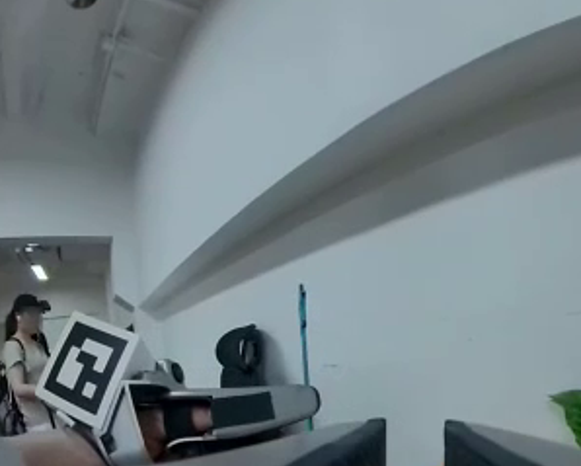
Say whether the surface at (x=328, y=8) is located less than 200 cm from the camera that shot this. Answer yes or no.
yes
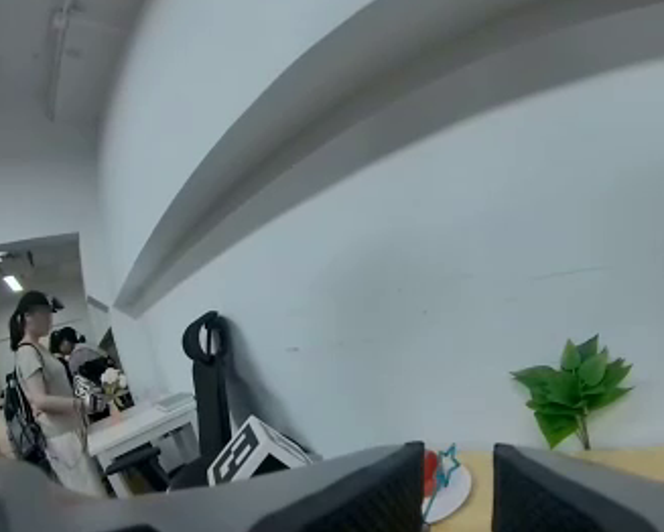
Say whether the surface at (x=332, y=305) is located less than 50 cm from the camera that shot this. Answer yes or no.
no
